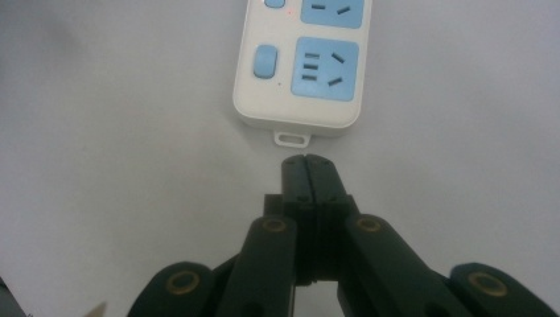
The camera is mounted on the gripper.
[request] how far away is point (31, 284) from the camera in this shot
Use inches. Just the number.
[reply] 7.0
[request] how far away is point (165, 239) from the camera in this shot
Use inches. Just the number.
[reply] 7.1
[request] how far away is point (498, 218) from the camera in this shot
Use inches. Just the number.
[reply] 6.9
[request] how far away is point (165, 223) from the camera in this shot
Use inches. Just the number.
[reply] 7.1
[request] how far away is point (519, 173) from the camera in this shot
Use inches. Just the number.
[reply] 7.0
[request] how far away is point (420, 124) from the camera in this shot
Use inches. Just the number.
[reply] 7.2
